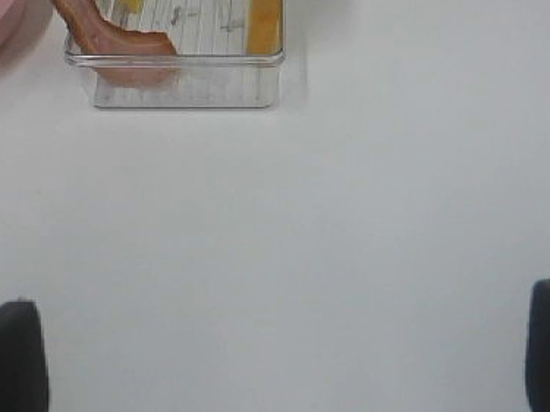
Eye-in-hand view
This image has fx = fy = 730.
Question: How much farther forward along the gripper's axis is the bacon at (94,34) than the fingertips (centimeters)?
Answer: ~34.9 cm

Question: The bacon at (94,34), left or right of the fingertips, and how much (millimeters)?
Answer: left by 105 mm

